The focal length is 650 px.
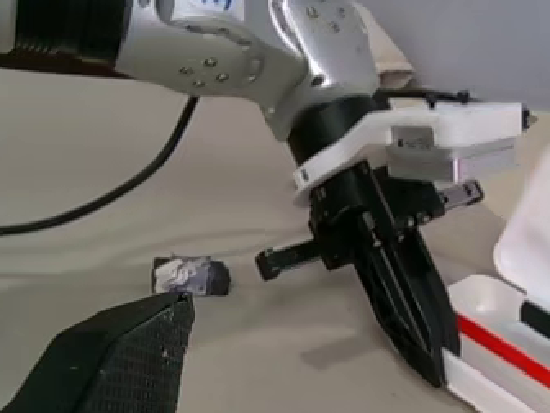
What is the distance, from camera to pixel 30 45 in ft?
0.924

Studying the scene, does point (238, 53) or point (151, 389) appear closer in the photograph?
point (151, 389)

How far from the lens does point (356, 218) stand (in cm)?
28.6

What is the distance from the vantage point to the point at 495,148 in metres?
0.240

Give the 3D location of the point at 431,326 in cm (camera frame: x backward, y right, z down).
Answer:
(-28.5, 7.1, 5.5)

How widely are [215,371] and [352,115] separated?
0.433ft

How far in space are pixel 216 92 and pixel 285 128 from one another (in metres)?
0.036

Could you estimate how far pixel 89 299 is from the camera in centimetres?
33.3

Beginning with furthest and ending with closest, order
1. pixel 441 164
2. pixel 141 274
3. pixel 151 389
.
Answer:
pixel 141 274 → pixel 441 164 → pixel 151 389

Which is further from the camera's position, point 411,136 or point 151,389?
point 411,136

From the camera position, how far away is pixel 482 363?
308 mm

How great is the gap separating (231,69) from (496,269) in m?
0.224

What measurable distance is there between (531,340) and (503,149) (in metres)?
0.146

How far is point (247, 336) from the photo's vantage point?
0.317 metres

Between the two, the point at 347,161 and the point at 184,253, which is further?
the point at 184,253

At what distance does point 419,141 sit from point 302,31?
0.281 feet

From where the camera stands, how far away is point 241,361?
0.299 metres

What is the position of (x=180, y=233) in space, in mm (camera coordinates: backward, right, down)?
(-400, -56, 17)

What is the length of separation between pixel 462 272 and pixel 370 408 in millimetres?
158

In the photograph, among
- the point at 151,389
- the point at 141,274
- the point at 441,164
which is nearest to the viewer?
the point at 151,389

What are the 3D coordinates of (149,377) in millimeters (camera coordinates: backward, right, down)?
(-85, -16, 22)

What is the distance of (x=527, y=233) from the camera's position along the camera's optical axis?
35.9 centimetres

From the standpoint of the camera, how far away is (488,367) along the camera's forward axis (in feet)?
1.001
